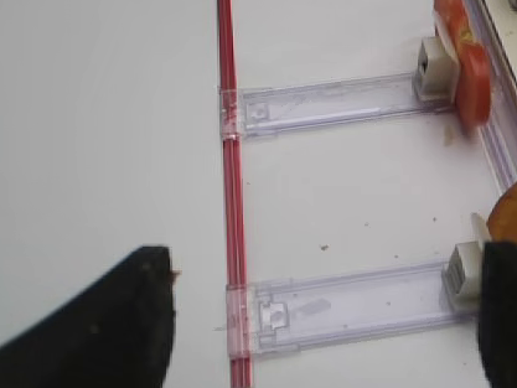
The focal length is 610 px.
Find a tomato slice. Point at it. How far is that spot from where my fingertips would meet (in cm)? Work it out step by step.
Where the fingertips would meet: pixel (327, 285), depth: about 12.1 cm
Tomato slice: pixel (474, 91), depth: about 34.8 cm
Ahead = object depth - fingertip depth = 34.8 - 12.1 = 22.7 cm
Right of the fingertips: about 8.6 cm
Down from the fingertips: about -5.9 cm
Total distance = sqrt(ahead^2 + right^2 + down^2) = sqrt(22.7^2 + 8.6^2 + (-5.9)^2) = 25.0 cm
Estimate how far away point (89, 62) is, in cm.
44.0
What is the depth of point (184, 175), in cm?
38.3
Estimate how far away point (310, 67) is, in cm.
42.8
